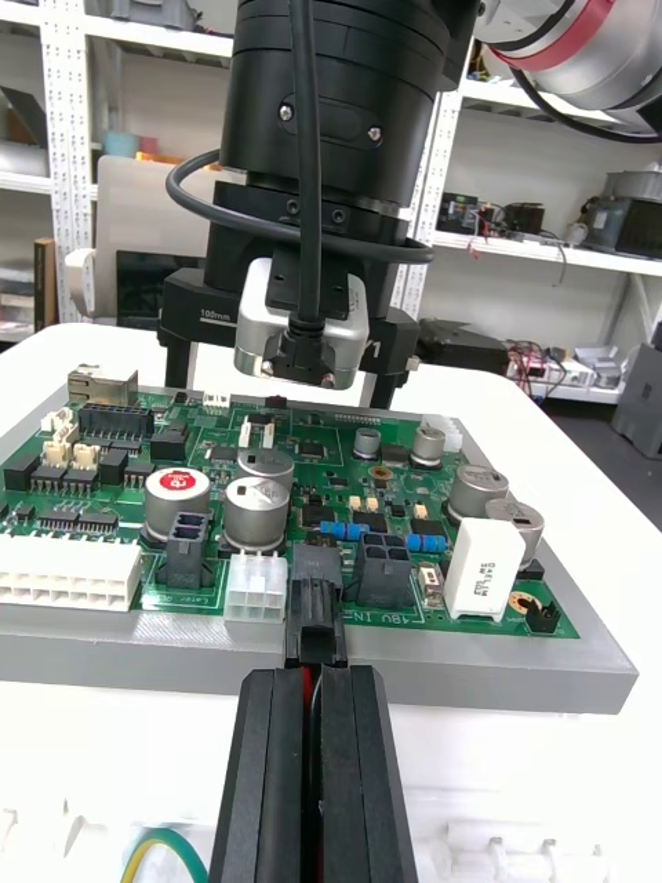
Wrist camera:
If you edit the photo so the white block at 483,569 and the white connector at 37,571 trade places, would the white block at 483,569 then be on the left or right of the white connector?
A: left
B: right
A
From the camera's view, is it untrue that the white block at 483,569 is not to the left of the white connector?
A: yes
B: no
B
